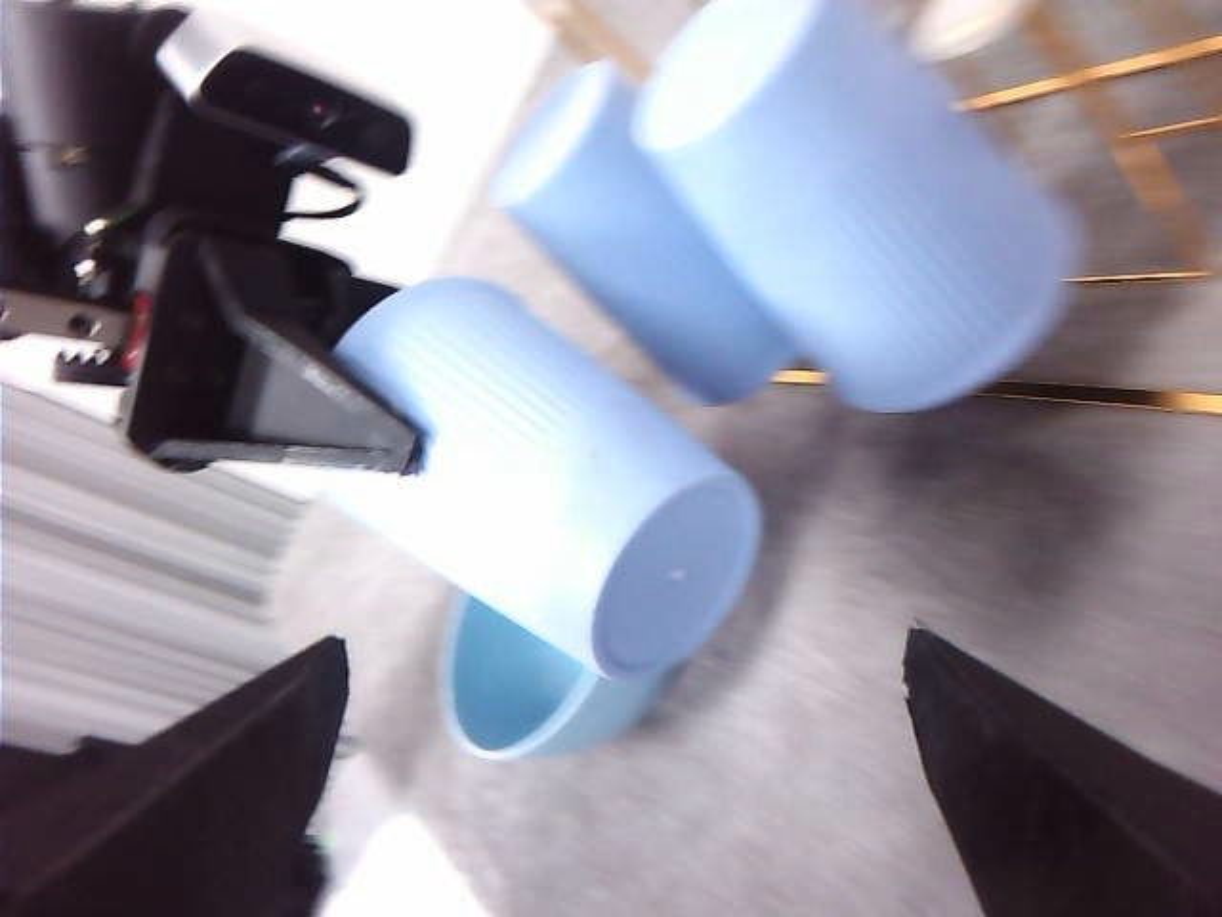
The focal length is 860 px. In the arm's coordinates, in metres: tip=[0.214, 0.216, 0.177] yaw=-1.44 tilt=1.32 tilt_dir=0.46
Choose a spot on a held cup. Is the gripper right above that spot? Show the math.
Held cup: pixel (554, 478)
Going straight down, the gripper lands at: (1171, 904)
Gap right in the image ~ -0.046 m
Gap up in the image ~ 0.079 m
Image right, in the arm's axes = (cos(yaw), sin(yaw)) = (cos(-1.44), sin(-1.44)) = (0.130, -0.991)
Image up, in the arm's axes = (-sin(yaw), cos(yaw)) = (0.991, 0.130)
Move = gap right * image right + gap up * image up = -0.046 * (0.130, -0.991) + 0.079 * (0.991, 0.130) = (0.072, 0.056) m
New position = tip + move = (0.214, 0.216) + (0.072, 0.056) = (0.286, 0.272) m
Length of the move = sqrt(0.072**2 + 0.056**2) = 0.091 m
Lined up (within 0.02 m)? 0.091 >= 0.02, so no
